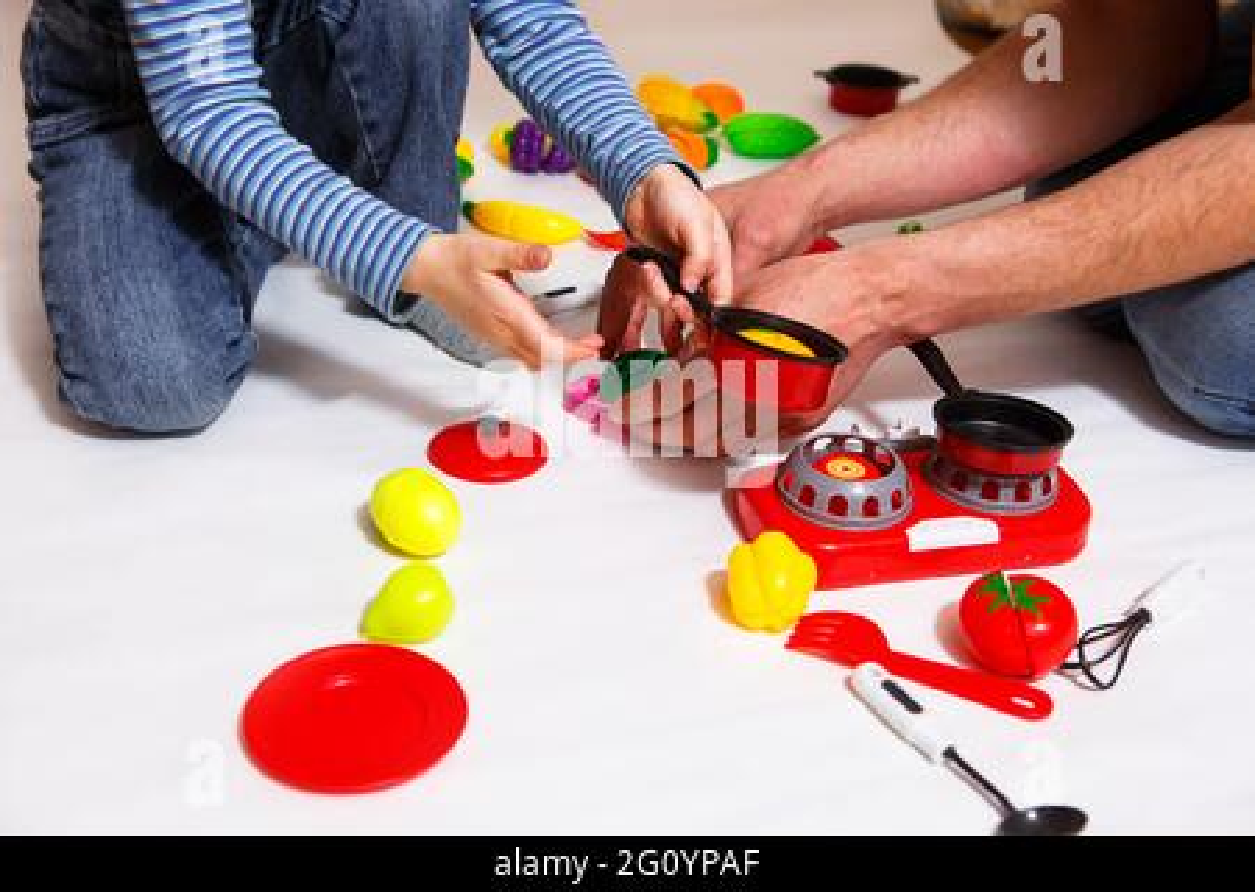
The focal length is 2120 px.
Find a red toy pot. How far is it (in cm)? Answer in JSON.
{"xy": [754, 355], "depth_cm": 119.1}
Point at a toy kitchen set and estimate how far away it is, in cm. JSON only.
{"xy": [927, 491], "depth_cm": 123.8}
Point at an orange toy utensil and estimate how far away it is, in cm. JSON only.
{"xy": [927, 673], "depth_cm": 113.7}
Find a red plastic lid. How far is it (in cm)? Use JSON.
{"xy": [352, 717], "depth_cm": 107.9}
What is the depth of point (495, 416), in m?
1.354
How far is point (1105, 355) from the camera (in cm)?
147.2
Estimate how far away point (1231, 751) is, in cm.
110.6
